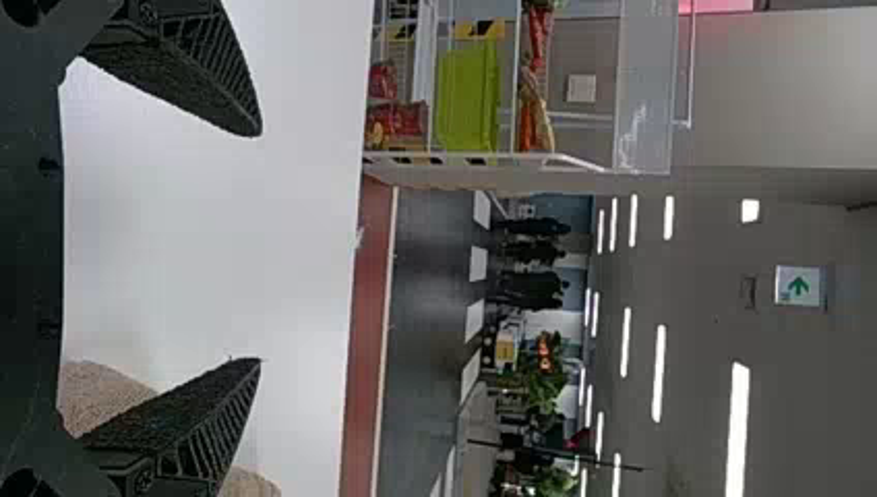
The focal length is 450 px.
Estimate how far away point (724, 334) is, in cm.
407.6
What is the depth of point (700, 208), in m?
4.991
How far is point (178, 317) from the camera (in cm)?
29.6
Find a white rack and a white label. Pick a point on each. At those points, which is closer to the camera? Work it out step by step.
White rack: at (640, 123), depth ≈ 158.3 cm
White label: at (799, 280), depth ≈ 264.6 cm
Comparison: 158.3 < 264.6
Answer: white rack
